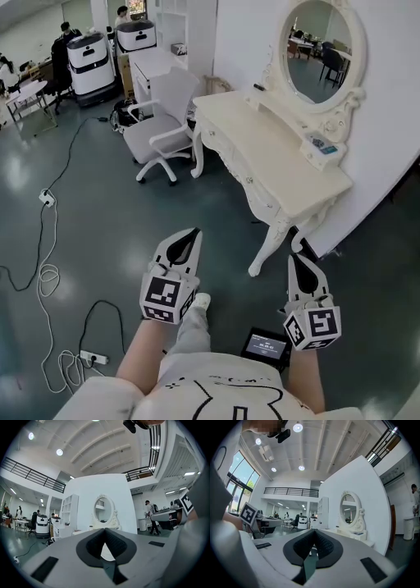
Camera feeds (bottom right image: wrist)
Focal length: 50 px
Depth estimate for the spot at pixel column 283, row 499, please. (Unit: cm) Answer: Roughly 414.3 centimeters from the viewpoint.
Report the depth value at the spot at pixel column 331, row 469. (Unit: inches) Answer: Roughly 184.8 inches.
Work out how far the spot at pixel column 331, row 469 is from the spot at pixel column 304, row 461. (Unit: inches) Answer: Best guess: 116.1 inches.
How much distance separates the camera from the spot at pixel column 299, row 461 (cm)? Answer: Approximately 388.4 centimeters.
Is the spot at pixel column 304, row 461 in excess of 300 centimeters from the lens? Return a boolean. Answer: true
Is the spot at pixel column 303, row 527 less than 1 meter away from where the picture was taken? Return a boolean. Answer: false
